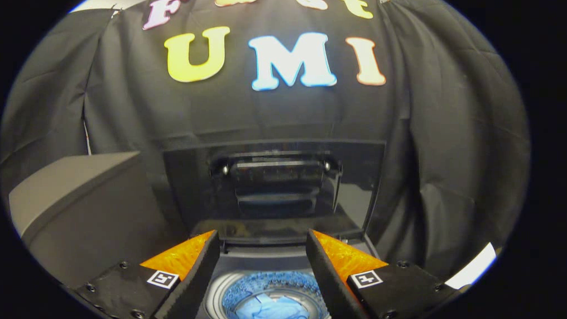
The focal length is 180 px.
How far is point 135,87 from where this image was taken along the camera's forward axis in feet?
1.889

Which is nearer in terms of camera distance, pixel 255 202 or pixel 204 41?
pixel 255 202

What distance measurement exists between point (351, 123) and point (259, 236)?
653mm

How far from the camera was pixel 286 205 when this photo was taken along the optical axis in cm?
28.6

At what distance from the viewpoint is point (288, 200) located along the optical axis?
28.3 cm

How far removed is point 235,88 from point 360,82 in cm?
54.7

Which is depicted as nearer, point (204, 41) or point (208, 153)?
point (208, 153)

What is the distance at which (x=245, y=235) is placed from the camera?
306 millimetres

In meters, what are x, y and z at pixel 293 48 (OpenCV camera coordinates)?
(0.057, -0.541, 0.641)

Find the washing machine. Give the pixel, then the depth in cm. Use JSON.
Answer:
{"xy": [270, 258], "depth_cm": 29.0}

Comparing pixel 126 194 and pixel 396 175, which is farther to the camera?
pixel 396 175

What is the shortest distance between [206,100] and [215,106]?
5.5 cm

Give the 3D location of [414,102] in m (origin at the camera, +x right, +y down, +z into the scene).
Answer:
(0.625, -0.306, 0.653)

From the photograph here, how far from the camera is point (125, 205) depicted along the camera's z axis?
0.190 m

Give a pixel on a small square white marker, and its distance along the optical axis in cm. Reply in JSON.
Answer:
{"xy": [162, 279], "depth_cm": 5.3}

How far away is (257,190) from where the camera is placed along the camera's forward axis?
0.275 meters

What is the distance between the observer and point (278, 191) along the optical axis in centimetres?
27.6

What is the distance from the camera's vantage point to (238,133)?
749 millimetres

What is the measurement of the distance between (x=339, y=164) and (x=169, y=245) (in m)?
0.371
